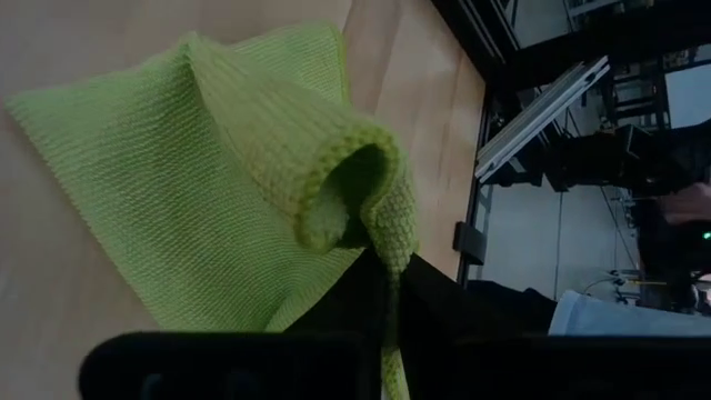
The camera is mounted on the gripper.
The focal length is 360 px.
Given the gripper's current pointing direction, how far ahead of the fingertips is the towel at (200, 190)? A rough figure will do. Roughly 0.05 m.
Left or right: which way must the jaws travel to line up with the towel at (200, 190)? Left.
